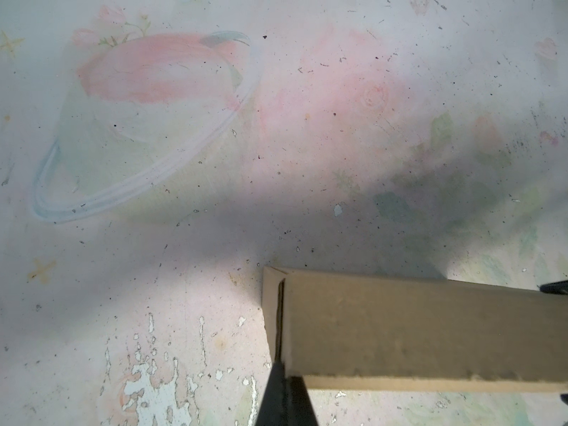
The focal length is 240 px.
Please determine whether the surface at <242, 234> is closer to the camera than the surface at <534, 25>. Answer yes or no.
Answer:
yes
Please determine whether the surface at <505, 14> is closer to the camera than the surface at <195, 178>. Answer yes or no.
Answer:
no
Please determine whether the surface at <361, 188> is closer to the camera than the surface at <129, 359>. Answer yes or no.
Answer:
no
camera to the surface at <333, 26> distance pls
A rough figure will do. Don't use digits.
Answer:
thirty-two centimetres
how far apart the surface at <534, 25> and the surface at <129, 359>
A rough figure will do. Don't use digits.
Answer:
sixty-four centimetres
